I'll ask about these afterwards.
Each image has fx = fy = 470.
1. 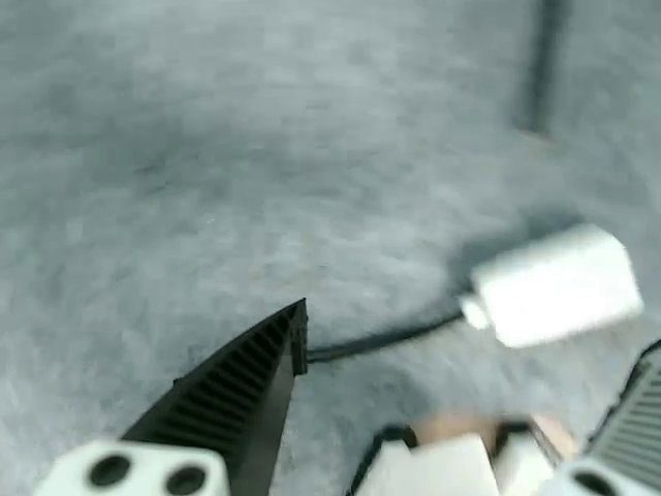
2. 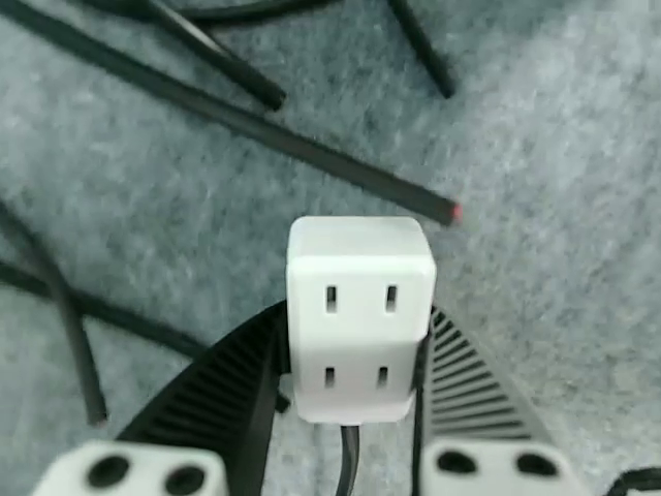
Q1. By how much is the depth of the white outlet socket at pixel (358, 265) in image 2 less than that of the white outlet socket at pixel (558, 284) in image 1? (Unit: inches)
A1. 2.6

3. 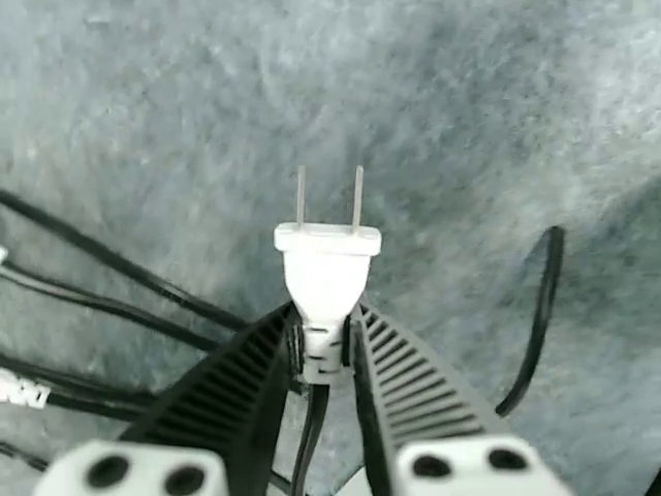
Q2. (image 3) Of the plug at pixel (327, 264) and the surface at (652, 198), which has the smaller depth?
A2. plug at pixel (327, 264)

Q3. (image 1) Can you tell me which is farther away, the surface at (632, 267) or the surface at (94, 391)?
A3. surface at (94, 391)

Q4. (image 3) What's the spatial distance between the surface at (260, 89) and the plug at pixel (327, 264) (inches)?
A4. 2.6

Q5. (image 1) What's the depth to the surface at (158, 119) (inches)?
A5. 7.4

